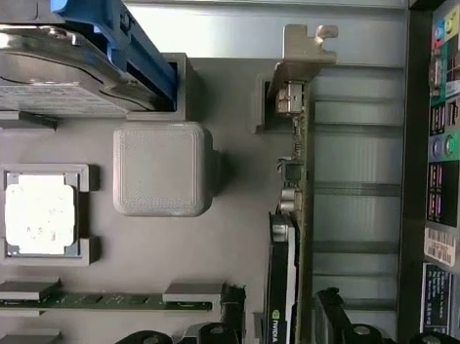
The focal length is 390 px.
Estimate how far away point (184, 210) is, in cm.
11.7
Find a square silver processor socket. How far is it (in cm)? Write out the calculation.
Pixel: (44, 212)
Opposite edges: (48, 164), (48, 265)
Apparent size = 265 - 164 = 101 px
Real size: about 6.6 cm
Depth = focal length * real size / apparent size = 390 * 6.6 / 101 = 25.5 cm
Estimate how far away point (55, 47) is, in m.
0.11
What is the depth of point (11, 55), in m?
0.12
